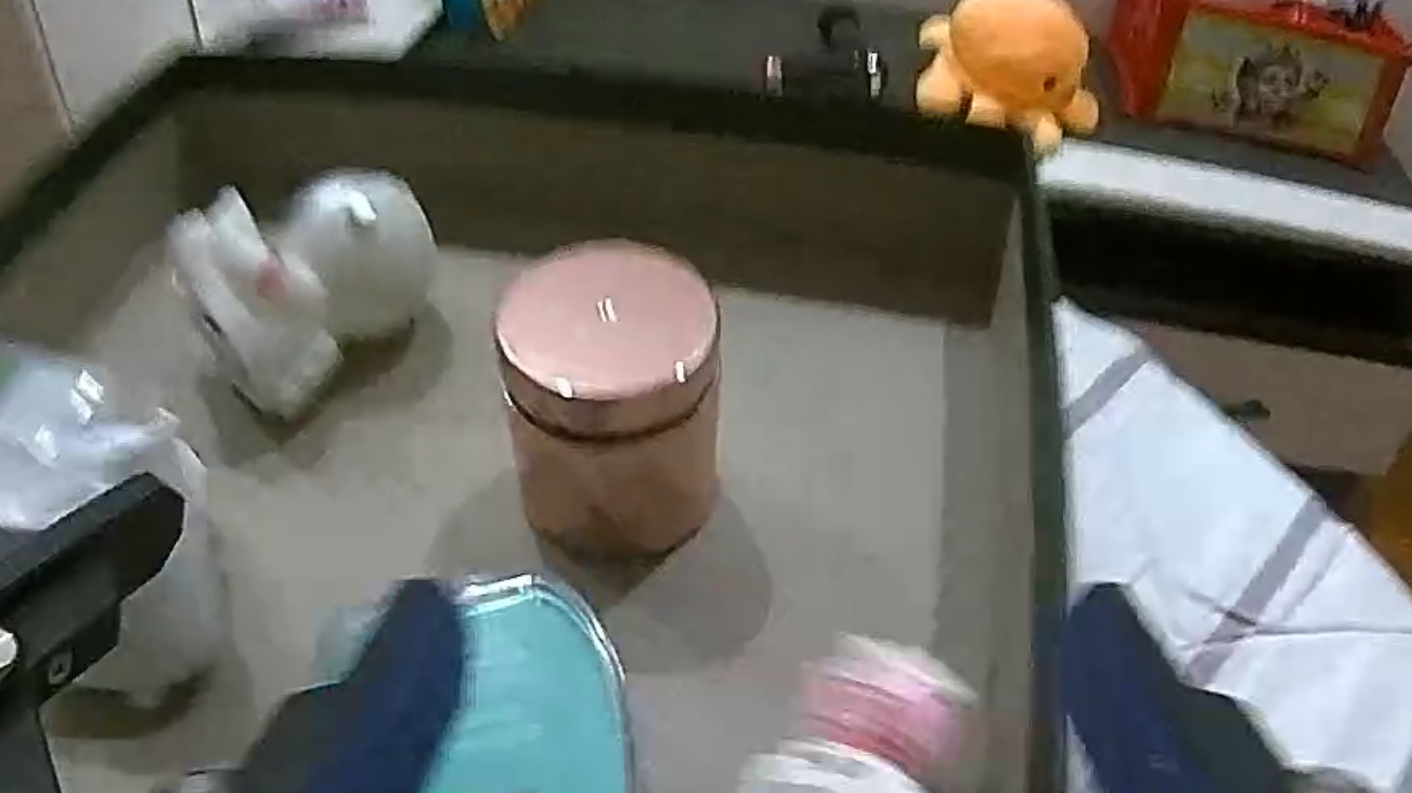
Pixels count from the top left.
Q: Suppose the orange octopus gets towed away from the copper-pink lidded jar. Which side of the orange octopus is at the back, right or left?
A. left B. right
A: A. left
Q: Which sits closer to the frame's right border: the copper-pink lidded jar or the orange octopus?
A. the orange octopus B. the copper-pink lidded jar
A: A. the orange octopus
Q: If the only one of the copper-pink lidded jar and the orange octopus left unmoved is the one nearest the lens, is the copper-pink lidded jar left unmoved?
A. yes B. no
A: A. yes
Q: Assuming identical actual sizes, which would cover more pixels: the orange octopus or the copper-pink lidded jar?
A. the orange octopus B. the copper-pink lidded jar
A: B. the copper-pink lidded jar
